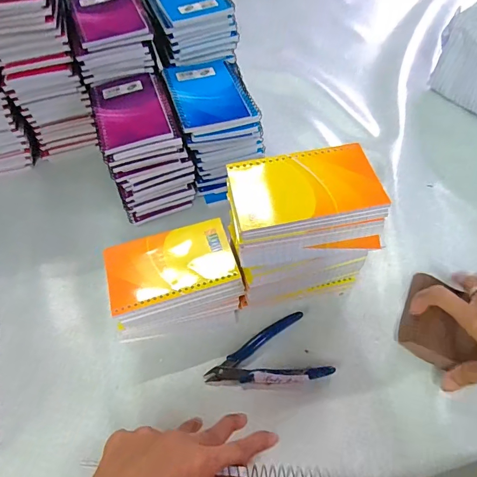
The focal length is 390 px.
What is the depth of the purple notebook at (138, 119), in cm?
47.7
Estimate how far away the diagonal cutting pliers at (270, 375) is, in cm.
39.8
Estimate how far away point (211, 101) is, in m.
0.484
